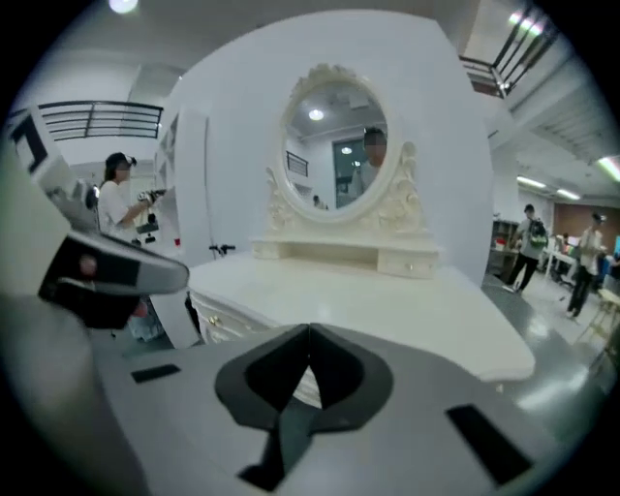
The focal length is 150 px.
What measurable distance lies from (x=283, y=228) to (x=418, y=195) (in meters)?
0.55

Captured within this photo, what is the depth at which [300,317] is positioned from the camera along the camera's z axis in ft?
0.80

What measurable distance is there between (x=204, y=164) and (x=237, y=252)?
2.540ft

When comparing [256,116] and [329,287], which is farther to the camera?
[256,116]

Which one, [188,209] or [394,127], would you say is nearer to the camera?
[394,127]

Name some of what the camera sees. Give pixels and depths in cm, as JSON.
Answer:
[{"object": "tabletop", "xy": [387, 309], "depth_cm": 24.7}]

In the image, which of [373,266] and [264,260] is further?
[264,260]

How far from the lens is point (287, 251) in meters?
0.63

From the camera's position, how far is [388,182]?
1.400ft

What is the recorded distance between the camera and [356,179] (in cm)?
51.5

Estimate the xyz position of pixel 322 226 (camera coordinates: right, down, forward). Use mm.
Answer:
(45, -90, 573)

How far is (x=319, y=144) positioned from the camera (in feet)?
1.81

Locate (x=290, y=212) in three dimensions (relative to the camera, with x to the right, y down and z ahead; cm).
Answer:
(-9.1, -16.0, 63.1)

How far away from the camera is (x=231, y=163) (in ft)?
2.51

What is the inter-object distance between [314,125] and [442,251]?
0.68 m

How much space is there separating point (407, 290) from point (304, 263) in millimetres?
344

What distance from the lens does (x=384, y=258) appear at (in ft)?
1.29

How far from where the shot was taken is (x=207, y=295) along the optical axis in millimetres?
333
